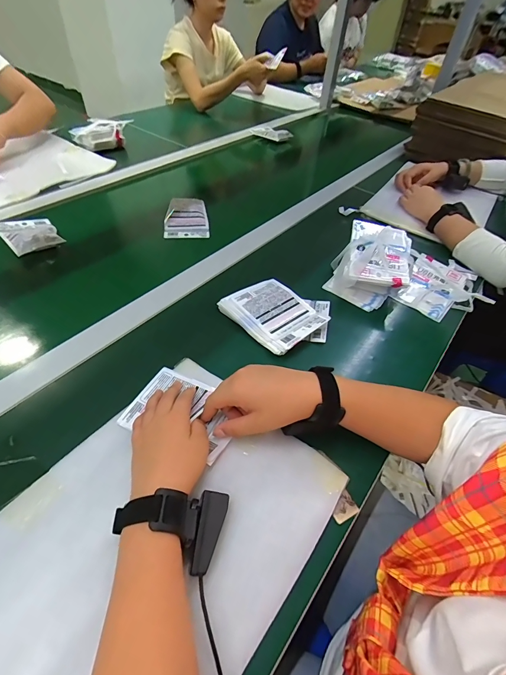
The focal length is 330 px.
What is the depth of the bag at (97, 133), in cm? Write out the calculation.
Edge pixels: (69, 133), (133, 120)
Actual span ≈ 19.8 cm
Span in the image = sqrt((133 - 69)^2 + (133 - 120)^2) = 65 px
Depth = focal length * actual span / span in the image = 330 * 19.8 / 65 = 100.5 cm
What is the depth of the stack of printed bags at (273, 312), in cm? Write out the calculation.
Edge pixels: (217, 303), (329, 318)
Actual span ≈ 18.9 cm
Span in the image = sqrt((329 - 217)^2 + (318 - 303)^2) = 113 px
Depth = focal length * actual span / span in the image = 330 * 18.9 / 113 = 55.2 cm
